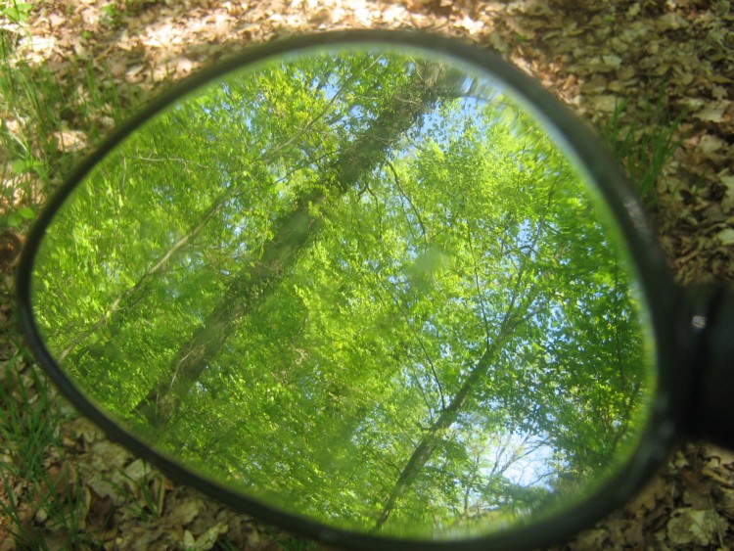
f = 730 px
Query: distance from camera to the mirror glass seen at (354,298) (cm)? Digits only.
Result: 15.4
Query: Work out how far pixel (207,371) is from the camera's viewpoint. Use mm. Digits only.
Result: 168
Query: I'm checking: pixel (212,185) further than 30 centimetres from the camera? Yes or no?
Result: No
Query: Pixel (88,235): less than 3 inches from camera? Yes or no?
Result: No
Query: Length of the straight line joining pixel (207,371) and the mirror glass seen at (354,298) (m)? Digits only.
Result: 0.041
